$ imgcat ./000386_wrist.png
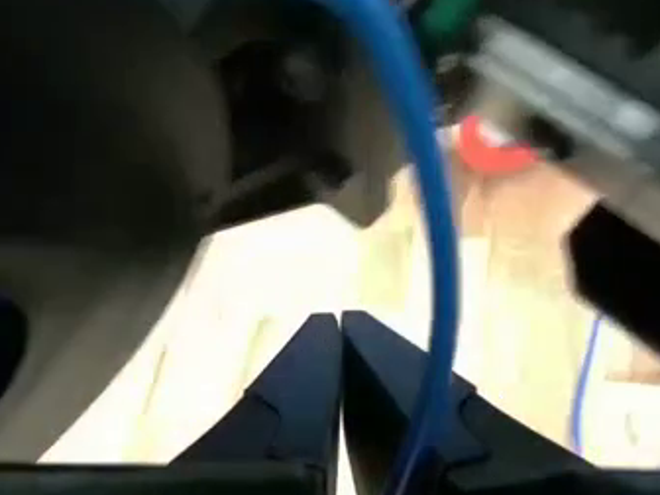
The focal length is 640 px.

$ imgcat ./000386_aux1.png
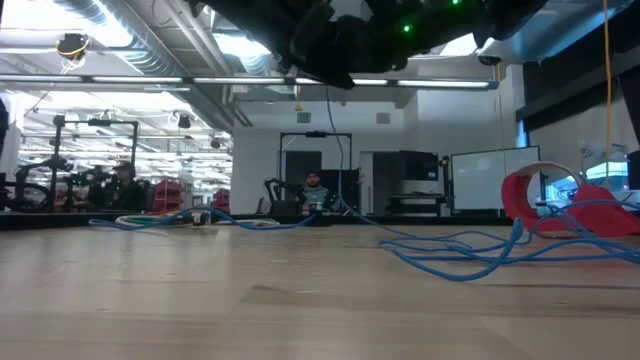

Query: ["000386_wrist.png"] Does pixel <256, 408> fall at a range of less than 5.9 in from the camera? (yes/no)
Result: yes
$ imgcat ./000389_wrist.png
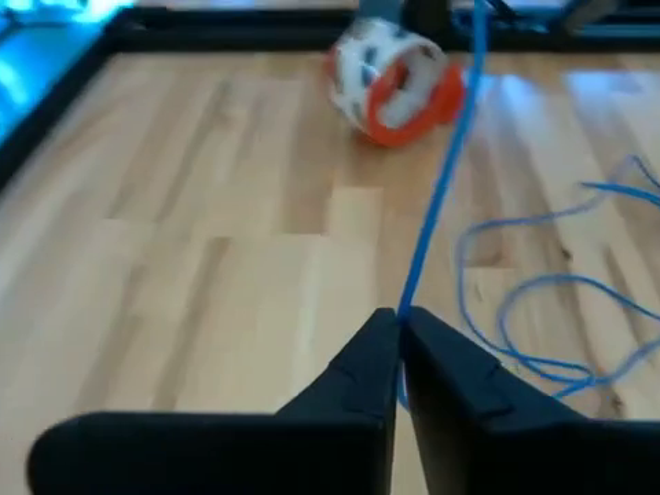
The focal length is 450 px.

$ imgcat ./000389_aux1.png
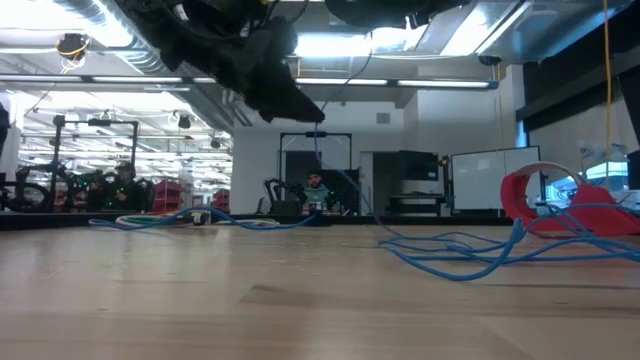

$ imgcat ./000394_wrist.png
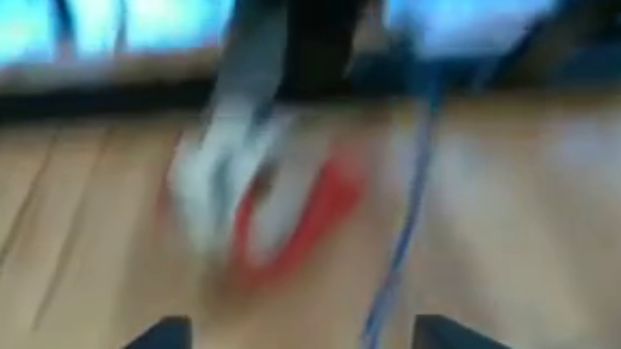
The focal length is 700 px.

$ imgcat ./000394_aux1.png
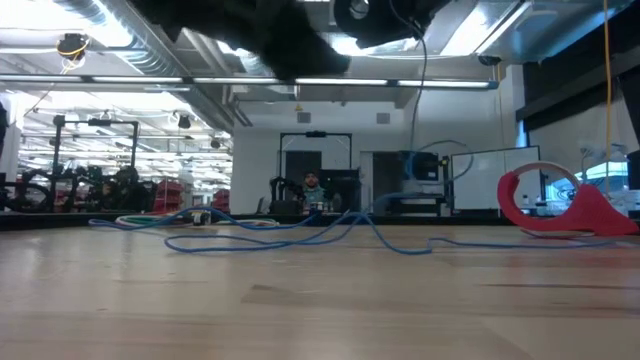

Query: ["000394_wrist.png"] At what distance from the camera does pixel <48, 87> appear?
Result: roughly 23.9 in
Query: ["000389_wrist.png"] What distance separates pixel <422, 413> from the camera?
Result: roughly 3.1 in
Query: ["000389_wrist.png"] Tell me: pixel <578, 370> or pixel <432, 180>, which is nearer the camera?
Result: pixel <578, 370>
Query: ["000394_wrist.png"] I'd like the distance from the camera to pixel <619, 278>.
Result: roughly 15.8 in
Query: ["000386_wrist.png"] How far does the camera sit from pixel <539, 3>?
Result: roughly 2.8 in
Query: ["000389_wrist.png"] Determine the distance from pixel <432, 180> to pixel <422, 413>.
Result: roughly 11.7 in
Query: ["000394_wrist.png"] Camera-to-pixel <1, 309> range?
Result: roughly 15.7 in
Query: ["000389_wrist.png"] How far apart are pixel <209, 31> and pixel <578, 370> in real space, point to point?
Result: roughly 20.0 in
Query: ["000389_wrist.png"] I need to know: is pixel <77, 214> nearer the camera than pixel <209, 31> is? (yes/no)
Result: yes
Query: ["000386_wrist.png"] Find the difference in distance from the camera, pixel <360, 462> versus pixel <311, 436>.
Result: roughly 0.9 in
